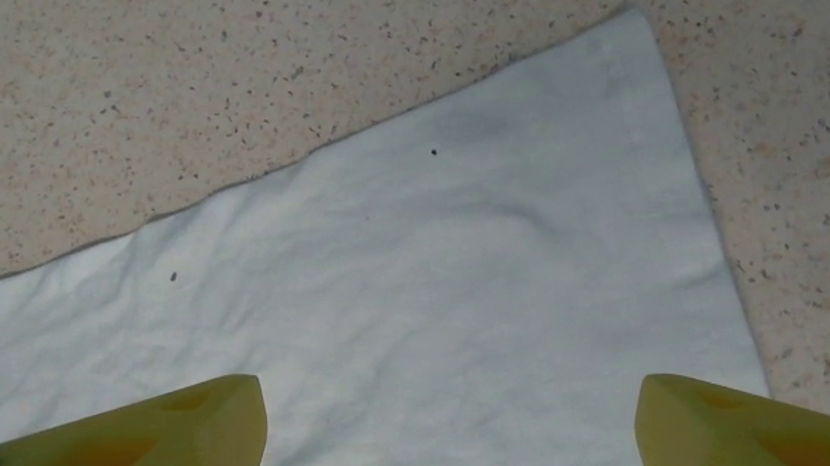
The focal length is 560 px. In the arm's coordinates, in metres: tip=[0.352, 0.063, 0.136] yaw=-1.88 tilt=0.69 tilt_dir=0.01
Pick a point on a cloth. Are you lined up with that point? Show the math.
Cloth: pixel (454, 293)
Where the gripper would land if it went straight down: (532, 346)
Offset right in the picture ≈ -0.029 m
Offset up in the picture ≈ 0.020 m
Picture right, in the arm's axes = (cos(yaw), sin(yaw)) = (cos(-1.88), sin(-1.88)) = (-0.304, -0.953)
Picture up, in the arm's axes = (-sin(yaw), cos(yaw)) = (0.953, -0.304)
Move = offset right × picture right + offset up × picture up = -0.029 × (-0.304, -0.953) + 0.020 × (0.953, -0.304) = (0.028, 0.022) m
Target = tip + move = (0.352, 0.063) + (0.028, 0.022) = (0.380, 0.085) m
Length of the move = √(0.028² + 0.022²) = 0.036 m
Lined up (within 0.02 m)? 0.036 ≥ 0.02, so no
